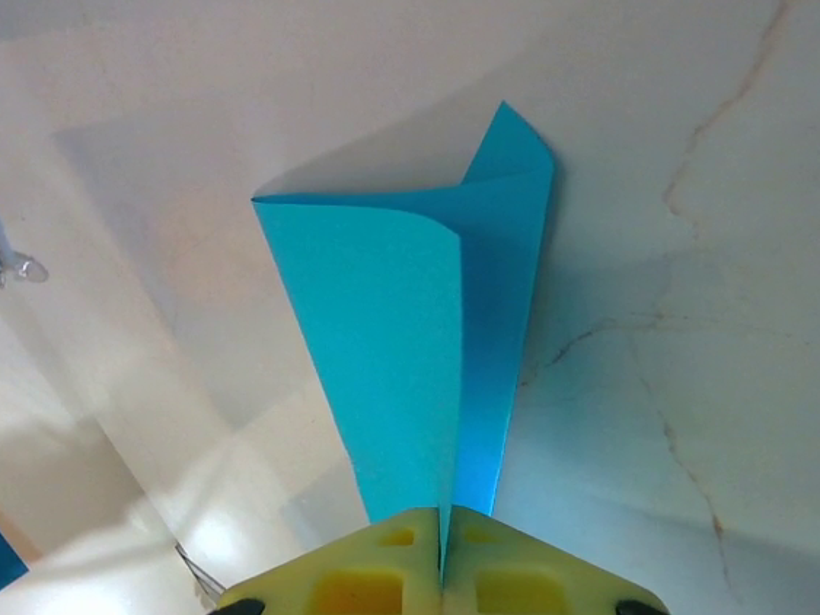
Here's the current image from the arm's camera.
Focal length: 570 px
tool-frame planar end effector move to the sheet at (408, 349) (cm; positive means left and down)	0.6, -2.0
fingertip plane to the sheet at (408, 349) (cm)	2.8
